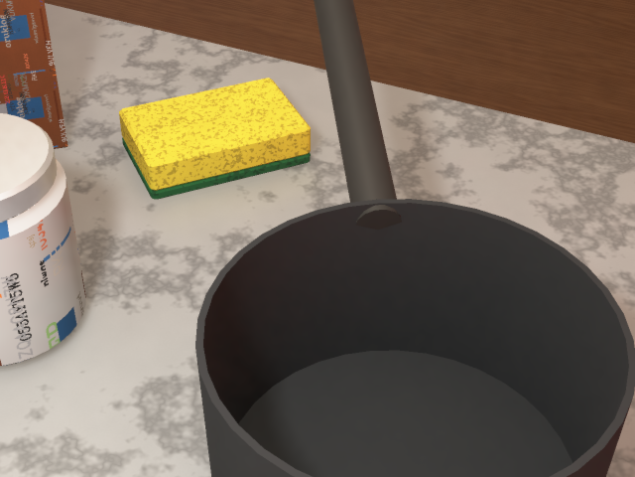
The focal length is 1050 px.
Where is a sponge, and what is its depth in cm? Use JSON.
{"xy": [213, 137], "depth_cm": 63.5}
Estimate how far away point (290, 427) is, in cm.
48.8
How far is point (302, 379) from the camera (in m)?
0.51
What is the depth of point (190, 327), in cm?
54.5
